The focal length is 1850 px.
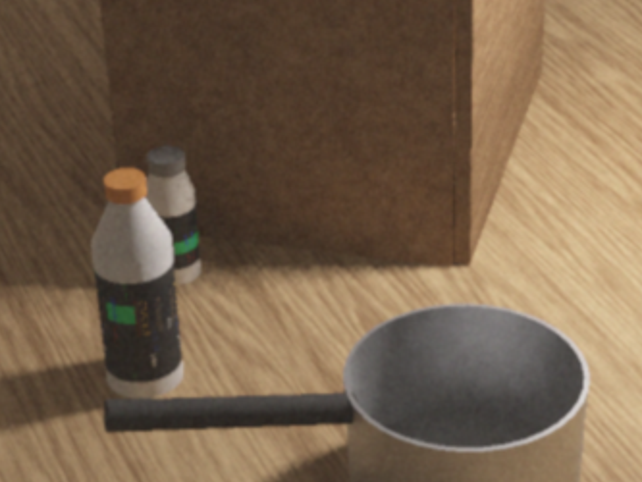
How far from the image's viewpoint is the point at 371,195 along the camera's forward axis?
60.95 inches

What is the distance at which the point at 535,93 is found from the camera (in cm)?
182.0

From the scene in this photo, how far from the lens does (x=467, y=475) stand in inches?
48.08

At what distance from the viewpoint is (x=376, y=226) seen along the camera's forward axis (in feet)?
5.129

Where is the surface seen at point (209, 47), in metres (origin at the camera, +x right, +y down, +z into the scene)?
(-0.092, -0.159, 1.513)

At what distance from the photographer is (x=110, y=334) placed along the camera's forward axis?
1.401 metres

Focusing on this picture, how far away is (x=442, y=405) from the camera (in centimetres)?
139.5

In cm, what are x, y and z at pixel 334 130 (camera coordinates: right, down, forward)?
(1.1, -9.2, 152.3)

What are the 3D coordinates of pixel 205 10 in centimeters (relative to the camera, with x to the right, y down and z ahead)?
(-9.4, -18.7, 149.6)

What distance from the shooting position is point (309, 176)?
5.100 feet

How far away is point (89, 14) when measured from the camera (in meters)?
2.007

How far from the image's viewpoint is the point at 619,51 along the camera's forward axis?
189.1 cm
